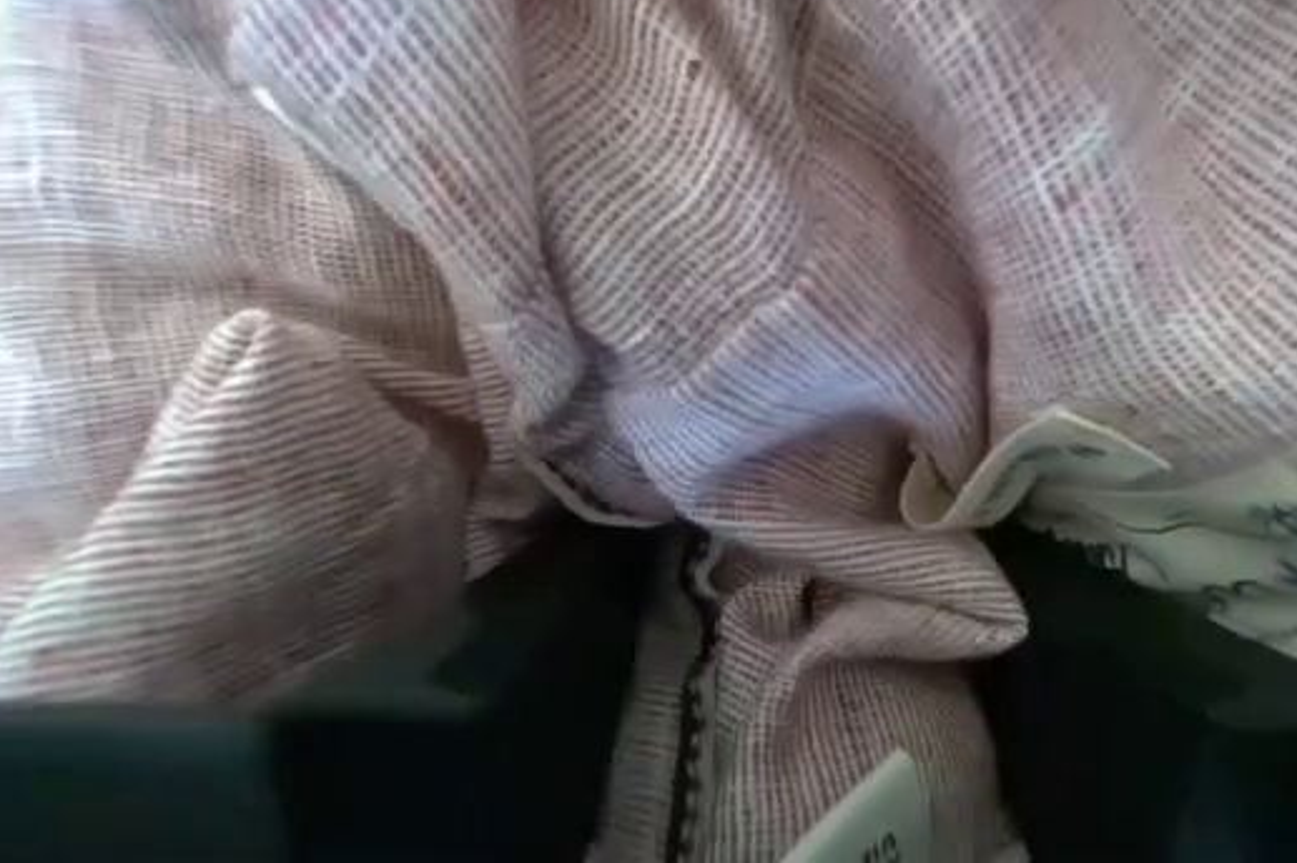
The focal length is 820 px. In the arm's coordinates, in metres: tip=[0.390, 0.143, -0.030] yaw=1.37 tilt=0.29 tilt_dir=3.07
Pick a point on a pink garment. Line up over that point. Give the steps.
Pink garment: at (791, 588)
Spot straight below the gripper: (794, 553)
Gap right in the image ≈ -0.002 m
Gap up in the image ≈ 0.003 m
Image right, in the arm's axes = (cos(yaw), sin(yaw)) = (cos(1.37), sin(1.37)) = (0.199, 0.980)
Image up, in the arm's axes = (-sin(yaw), cos(yaw)) = (-0.980, 0.199)
Move = gap right × image right + gap up × image up = -0.002 × (0.199, 0.980) + 0.003 × (-0.980, 0.199) = (-0.003, -0.001) m
Target = tip + move = (0.390, 0.143) + (-0.003, -0.001) = (0.387, 0.142) m
Distance to move = √((-0.003)² + (-0.001)²) = 0.003 m
Lined up before moving (within 0.02 m)? 0.003 < 0.02, so yes
